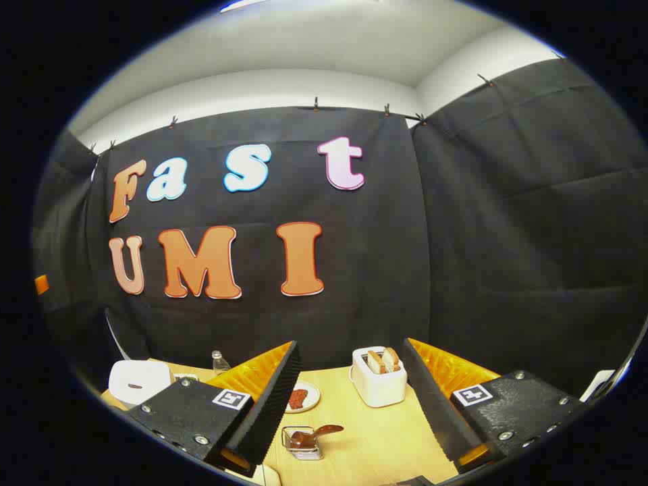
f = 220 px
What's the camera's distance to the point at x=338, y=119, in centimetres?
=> roughly 84.6 cm
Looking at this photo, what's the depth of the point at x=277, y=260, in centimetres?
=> roughly 76.9 cm
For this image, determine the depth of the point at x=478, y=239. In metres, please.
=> roughly 0.625 m
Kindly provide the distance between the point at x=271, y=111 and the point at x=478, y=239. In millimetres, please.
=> roughly 1062 mm
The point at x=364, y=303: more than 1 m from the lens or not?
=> no
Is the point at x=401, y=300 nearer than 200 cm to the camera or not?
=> yes
